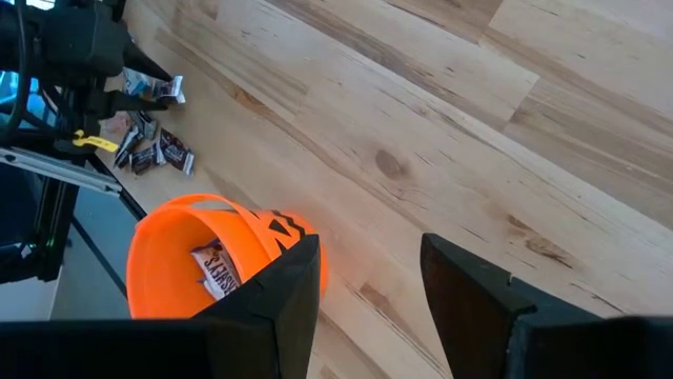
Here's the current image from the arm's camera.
With the camera held level facing south, which way from centre lies the dark brown candy bar at (179, 156), west or east? Return JSON. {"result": "east"}
Quick one, camera's view: which side of the dark brown candy bar at (179, 156) is closer to the gripper, right or left? Return JSON. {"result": "right"}
Which side should I shove the orange basket at (169, 295) from, right or left, so it slides out of the frame across the closer side edge? Return JSON. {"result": "right"}
